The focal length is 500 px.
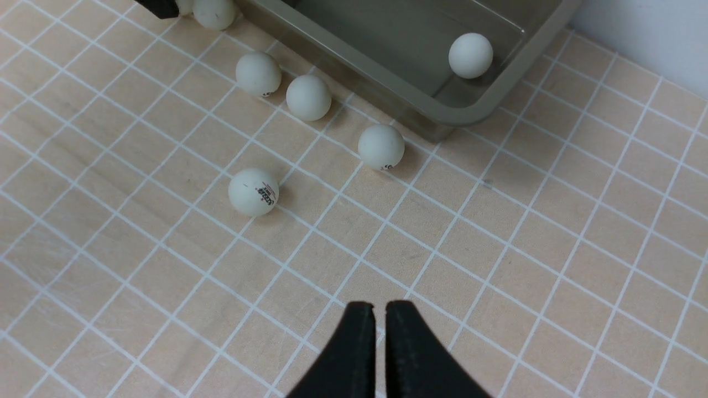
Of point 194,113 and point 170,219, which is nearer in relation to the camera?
point 170,219

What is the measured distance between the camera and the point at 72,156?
1.433 ft

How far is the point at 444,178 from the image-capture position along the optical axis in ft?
1.45

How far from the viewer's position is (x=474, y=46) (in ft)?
1.48

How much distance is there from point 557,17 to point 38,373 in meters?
0.48

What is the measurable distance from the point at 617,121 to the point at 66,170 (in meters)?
0.49

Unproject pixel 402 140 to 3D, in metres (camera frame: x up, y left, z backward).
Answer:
(0.058, -0.033, -0.430)

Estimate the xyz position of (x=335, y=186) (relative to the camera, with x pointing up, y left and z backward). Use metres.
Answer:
(0.019, 0.025, -0.435)

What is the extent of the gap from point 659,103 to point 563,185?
138mm

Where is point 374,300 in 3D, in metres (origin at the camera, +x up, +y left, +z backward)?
(-0.074, -0.008, -0.397)

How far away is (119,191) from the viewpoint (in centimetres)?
42.6

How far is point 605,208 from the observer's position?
436 millimetres

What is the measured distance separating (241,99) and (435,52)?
0.19m

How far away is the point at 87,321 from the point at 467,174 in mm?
329

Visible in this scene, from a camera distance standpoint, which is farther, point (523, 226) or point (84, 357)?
point (523, 226)

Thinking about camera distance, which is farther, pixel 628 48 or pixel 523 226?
pixel 628 48

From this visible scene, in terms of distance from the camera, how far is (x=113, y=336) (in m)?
0.38

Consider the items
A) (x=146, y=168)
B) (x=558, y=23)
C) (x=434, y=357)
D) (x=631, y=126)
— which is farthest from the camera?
(x=631, y=126)

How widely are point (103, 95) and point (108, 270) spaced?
6.66 inches

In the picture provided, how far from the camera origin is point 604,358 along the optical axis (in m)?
0.39

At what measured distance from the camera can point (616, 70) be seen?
49.5 cm

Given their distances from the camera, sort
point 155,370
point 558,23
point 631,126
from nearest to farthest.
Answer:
point 155,370 < point 558,23 < point 631,126

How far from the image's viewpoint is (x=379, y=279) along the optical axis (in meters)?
0.40
